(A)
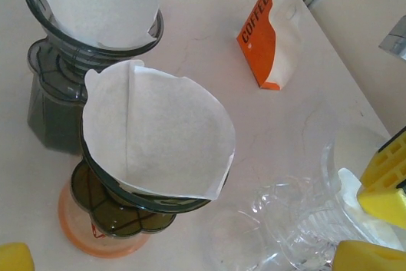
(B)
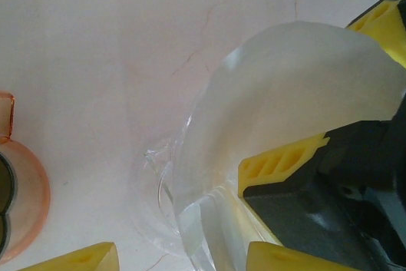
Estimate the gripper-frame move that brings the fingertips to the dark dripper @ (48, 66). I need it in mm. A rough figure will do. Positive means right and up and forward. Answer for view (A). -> (-118, 18, 202)
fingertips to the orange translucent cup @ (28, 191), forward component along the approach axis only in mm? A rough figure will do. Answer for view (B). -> 134
